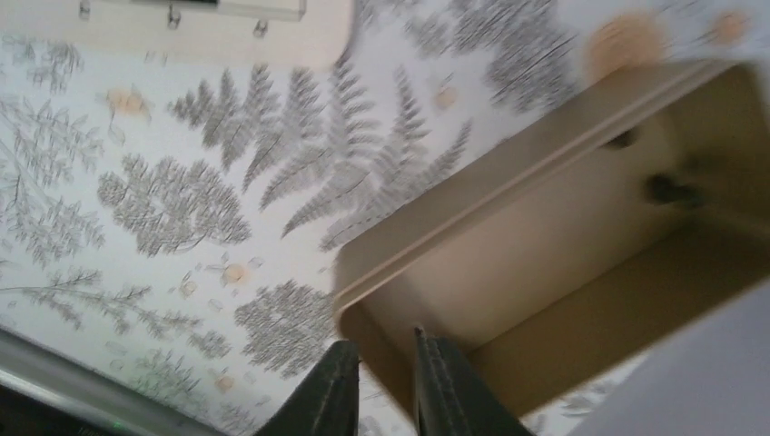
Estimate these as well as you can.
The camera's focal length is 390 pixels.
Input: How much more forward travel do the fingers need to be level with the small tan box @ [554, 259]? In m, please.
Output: 0.122 m
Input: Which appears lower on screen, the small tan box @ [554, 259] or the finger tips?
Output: the finger tips
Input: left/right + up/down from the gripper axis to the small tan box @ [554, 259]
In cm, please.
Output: 9.0 cm right, 4.3 cm down
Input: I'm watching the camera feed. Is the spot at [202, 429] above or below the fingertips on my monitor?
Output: below
